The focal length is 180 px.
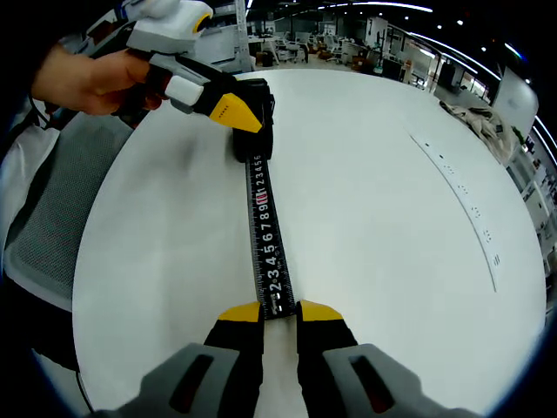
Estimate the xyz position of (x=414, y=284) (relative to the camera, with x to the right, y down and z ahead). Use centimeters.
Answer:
(12.2, 6.4, 12.9)

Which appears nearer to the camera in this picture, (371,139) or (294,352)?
(294,352)

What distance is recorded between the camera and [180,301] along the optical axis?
0.418 ft

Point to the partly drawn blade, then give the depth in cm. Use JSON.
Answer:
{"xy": [265, 236], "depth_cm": 14.5}

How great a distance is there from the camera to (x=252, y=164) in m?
0.190

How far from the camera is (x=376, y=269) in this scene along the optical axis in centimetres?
14.0

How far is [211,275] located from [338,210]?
13.0 centimetres

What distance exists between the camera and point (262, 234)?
5.75 inches

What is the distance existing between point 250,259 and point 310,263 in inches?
1.95

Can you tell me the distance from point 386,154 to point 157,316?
12.97 inches

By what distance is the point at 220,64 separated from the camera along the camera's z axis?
30.39 inches

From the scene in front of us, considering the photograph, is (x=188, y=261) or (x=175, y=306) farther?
(x=188, y=261)

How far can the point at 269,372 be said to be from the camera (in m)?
0.099

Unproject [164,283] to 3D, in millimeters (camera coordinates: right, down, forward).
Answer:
(-106, 62, 135)

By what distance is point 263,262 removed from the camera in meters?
0.134

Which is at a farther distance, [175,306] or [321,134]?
[321,134]

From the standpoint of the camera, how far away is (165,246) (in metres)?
0.154

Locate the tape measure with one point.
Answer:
(262,132)

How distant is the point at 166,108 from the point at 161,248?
42.0cm
